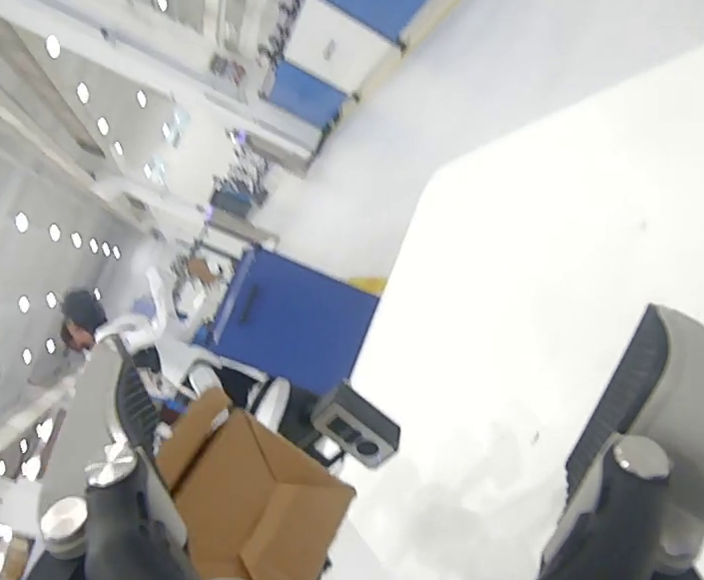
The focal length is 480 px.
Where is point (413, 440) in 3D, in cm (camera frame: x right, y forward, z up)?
(8.4, 58.9, -18.4)

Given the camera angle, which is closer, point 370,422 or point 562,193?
point 370,422

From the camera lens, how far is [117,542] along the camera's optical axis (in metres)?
0.066

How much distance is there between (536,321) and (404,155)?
2.867m

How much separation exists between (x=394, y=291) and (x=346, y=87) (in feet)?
16.033

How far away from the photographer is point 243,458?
23.8 cm

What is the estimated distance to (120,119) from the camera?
597.1 cm

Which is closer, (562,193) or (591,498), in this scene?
(591,498)

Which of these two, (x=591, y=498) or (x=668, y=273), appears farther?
(x=668, y=273)

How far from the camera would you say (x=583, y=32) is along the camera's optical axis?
1.859m

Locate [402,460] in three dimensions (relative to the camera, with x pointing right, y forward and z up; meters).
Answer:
(0.071, 0.591, -0.210)

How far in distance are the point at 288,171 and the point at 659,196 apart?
19.810 feet

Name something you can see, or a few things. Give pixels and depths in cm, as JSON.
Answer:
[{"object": "carton", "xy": [260, 501], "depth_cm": 23.4}]

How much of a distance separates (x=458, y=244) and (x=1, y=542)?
21.835 feet

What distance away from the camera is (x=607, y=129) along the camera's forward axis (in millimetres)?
505

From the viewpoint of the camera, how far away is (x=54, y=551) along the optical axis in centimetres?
7.4

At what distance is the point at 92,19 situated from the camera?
14.176 ft

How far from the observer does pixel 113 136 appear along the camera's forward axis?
6028 mm
